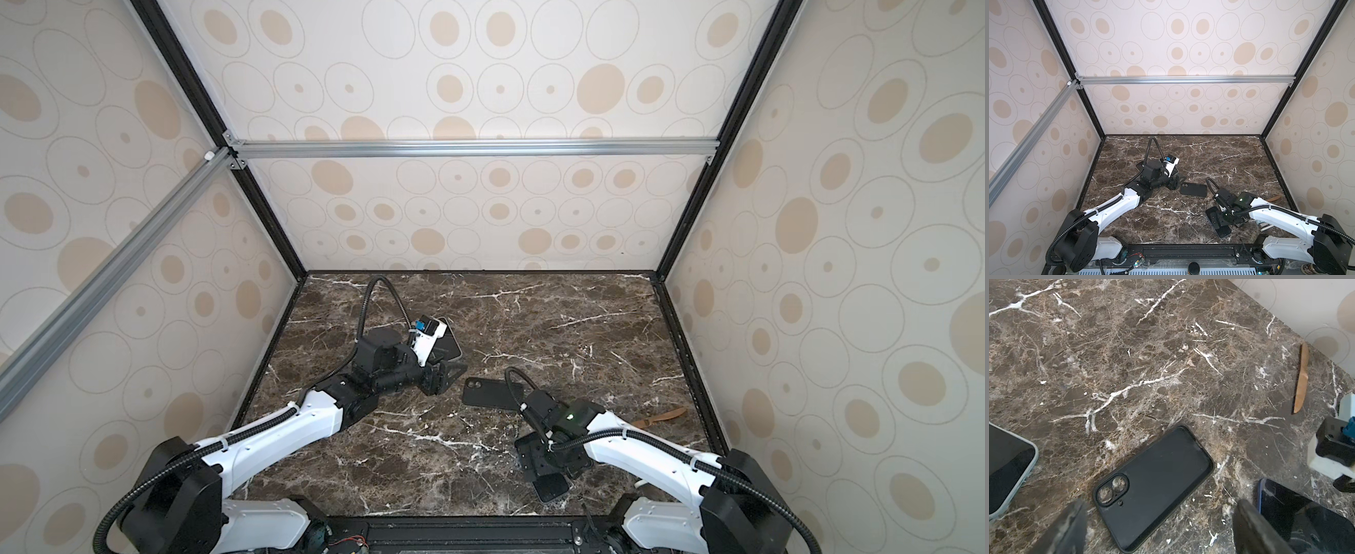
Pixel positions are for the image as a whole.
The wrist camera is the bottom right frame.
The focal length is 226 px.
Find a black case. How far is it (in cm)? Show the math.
Location: (1153, 485)
Opposite edges: (1106, 526), (1199, 442)
Span in the image = √((1199 − 1106)² + (526 − 442)²) = 125 px
Physical span ≈ 14.9 cm
Distance from the camera = focal length × physical span ÷ span in the image = 226 × 14.9 ÷ 125 = 26.9 cm
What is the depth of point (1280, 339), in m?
0.525
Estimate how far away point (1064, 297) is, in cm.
40.5
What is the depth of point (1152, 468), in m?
0.281
